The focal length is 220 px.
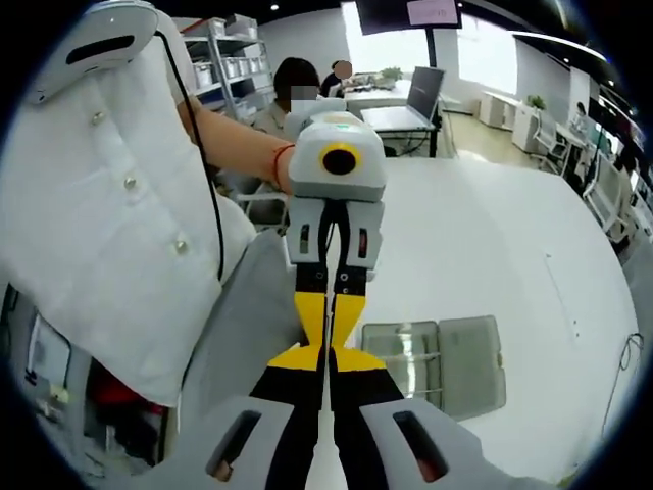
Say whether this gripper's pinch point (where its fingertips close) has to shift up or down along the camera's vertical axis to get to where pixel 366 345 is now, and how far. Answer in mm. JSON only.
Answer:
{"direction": "down", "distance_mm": 88}

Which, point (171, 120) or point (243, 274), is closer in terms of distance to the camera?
point (171, 120)

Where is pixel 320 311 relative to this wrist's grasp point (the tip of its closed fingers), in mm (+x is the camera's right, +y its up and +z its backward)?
(-8, 21, -13)

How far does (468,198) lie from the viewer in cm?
51.4

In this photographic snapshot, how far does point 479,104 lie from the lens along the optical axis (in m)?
3.002

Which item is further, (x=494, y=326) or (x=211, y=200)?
(x=494, y=326)

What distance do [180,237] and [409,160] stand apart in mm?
739

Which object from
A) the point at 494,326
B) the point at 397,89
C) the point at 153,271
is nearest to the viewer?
the point at 153,271

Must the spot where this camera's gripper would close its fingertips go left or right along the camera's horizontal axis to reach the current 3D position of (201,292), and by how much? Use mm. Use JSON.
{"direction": "left", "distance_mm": 141}

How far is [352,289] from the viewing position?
0.150 meters

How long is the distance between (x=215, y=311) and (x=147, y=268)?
122 mm

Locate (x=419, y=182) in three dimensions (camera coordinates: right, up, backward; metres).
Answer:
(0.281, 0.205, -0.592)

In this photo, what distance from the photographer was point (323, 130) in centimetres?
12.5

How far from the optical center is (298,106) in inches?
5.54

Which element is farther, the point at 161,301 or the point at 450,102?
the point at 450,102

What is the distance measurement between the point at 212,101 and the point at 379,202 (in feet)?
8.565

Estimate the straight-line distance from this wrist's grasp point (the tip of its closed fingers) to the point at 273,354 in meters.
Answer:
0.220

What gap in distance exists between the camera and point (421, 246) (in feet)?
1.425

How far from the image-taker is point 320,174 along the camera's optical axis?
0.149 m

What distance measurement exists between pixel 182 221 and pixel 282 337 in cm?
23.2

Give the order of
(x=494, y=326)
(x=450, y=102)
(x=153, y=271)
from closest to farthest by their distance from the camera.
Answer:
1. (x=153, y=271)
2. (x=494, y=326)
3. (x=450, y=102)

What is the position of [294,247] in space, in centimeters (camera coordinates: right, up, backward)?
(-2.5, 0.1, -16.0)

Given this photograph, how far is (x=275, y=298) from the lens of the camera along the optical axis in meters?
0.331

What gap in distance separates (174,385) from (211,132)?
344 mm

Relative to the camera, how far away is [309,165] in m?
0.145

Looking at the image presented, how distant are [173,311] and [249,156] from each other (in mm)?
225

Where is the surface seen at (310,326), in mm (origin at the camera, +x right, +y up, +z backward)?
(-11, -50, -135)
